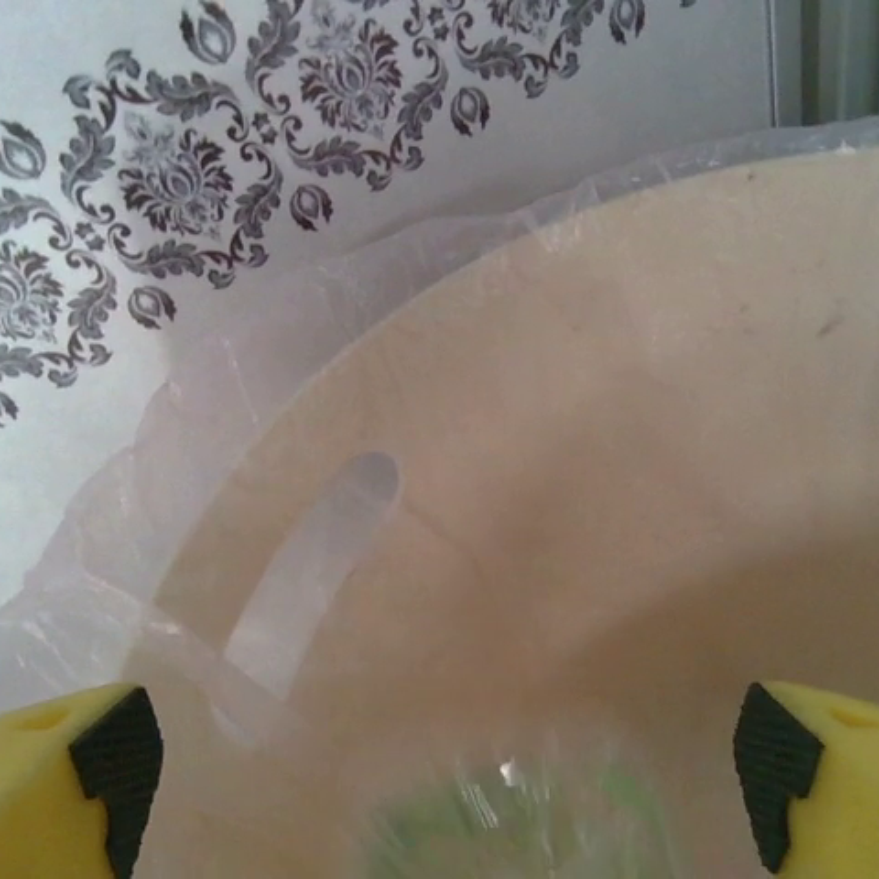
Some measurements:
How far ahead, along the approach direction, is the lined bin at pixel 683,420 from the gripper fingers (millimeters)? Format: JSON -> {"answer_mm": 142}
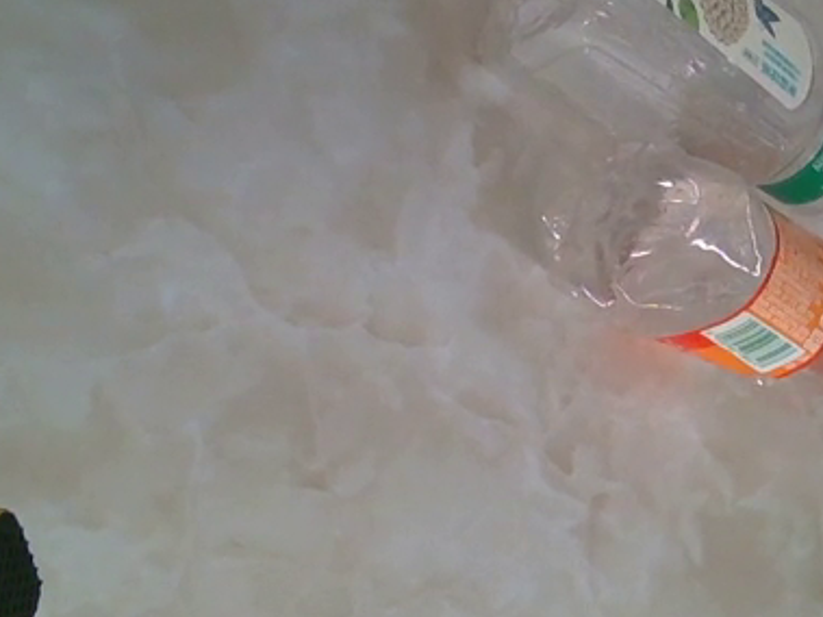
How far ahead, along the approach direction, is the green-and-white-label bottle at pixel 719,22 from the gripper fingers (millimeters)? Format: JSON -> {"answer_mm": 183}
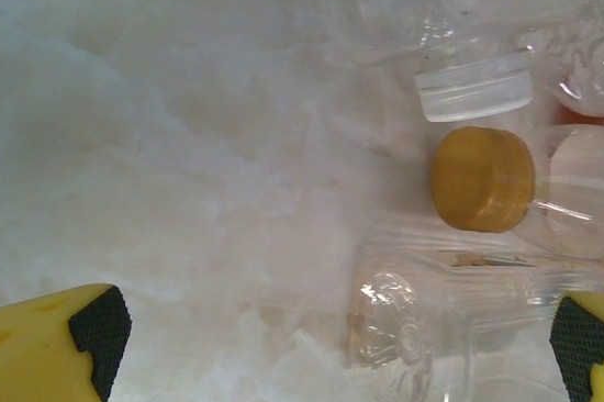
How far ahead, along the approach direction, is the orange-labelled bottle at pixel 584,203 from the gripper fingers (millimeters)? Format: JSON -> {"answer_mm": 88}
